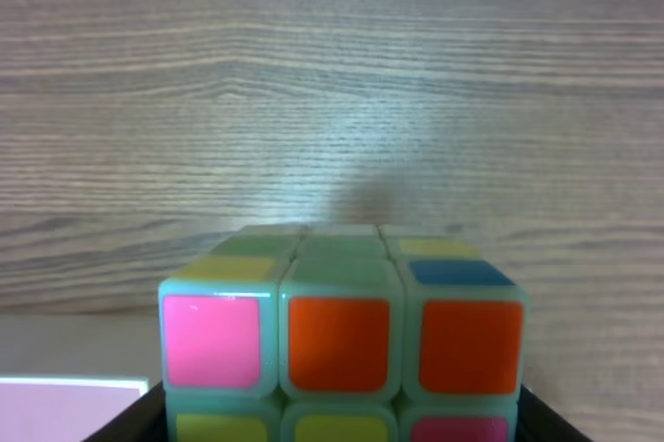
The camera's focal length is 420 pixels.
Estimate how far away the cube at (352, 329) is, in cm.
6.1
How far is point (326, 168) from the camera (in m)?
0.27
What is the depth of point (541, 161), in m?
0.26
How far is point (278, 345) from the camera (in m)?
0.06
